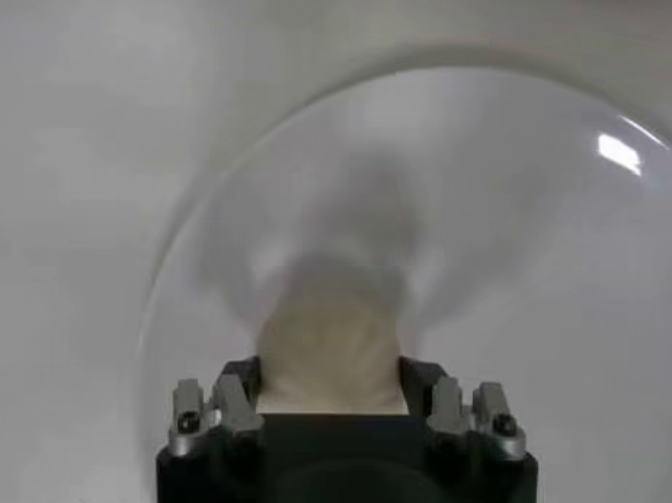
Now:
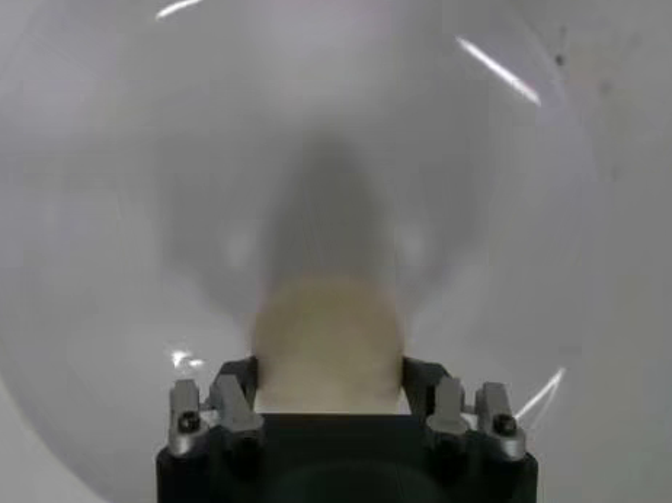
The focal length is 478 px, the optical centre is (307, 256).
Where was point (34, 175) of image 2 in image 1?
[207, 292]
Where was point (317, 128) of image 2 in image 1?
[479, 286]
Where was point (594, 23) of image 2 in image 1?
out of view
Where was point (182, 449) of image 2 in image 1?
on the gripper
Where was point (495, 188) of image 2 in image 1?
[647, 373]
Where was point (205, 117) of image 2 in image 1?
[374, 258]
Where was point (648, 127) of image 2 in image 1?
out of view
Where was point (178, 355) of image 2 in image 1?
hidden
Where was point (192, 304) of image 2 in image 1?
hidden
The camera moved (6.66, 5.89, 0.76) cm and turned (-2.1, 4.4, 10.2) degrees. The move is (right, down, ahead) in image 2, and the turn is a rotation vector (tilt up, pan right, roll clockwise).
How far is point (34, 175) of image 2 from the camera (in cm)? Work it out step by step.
In image 1: (207, 292)
Lens distortion: small
Corrected for the turn = (207, 292) rotated by (2.1, -4.4, -10.2) degrees = (175, 296)
Disparity in x = 175 − 34 = 141 px
Pixels from centre = 175 − 307 = -132 px
Depth = (focal length × move right − pixels from centre × move ahead) / disparity = (478 × 6.66 − (-132) × 0.76) / 141 = (3183.48 − (-100.32)) / 141 = 3283.8 / 141 = 23.3 cm
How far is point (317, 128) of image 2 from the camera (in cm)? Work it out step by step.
In image 1: (479, 286)
Lens distortion: small
Corrected for the turn = (479, 286) rotated by (2.1, -4.4, -10.2) degrees = (440, 241)
Disparity in x = 440 − 317 = 123 px
Pixels from centre = 440 − 307 = 133 px
Depth = (focal length × move right − pixels from centre × move ahead) / disparity = (478 × 6.66 − 133 × 0.76) / 123 = (3183.48 − 101.08) / 123 = 3082.4 / 123 = 25.1 cm
